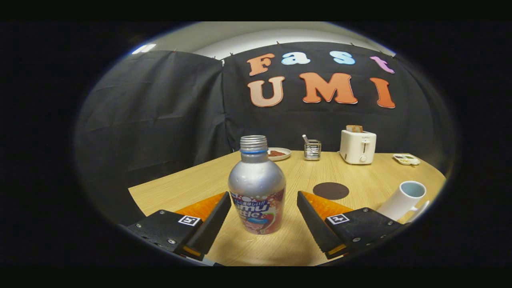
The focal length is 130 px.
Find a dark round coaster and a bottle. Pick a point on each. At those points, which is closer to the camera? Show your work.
Dark round coaster: pixel (329, 190), depth ≈ 30.1 cm
Bottle: pixel (257, 181), depth ≈ 14.0 cm
Compare the depths: 14.0 < 30.1
Closer to the camera: bottle
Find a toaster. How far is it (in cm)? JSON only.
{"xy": [358, 141], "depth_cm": 42.1}
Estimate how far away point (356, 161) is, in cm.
43.5
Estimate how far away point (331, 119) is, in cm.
76.1
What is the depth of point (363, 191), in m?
0.247
